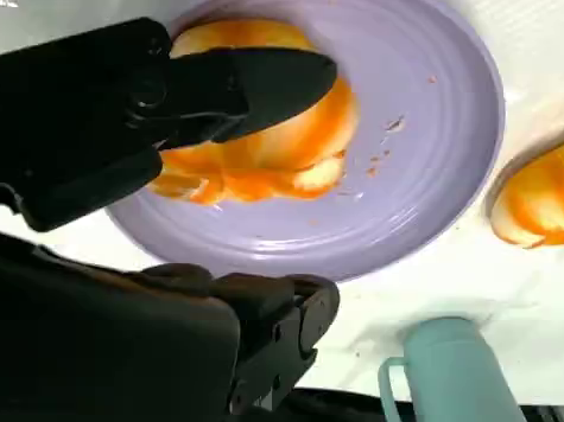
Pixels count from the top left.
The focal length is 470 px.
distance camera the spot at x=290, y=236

28.5 centimetres

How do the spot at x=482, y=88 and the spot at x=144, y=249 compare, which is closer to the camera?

the spot at x=482, y=88

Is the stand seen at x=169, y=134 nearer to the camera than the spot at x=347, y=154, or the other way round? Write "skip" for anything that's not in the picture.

skip

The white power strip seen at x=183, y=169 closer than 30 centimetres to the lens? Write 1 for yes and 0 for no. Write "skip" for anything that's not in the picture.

skip

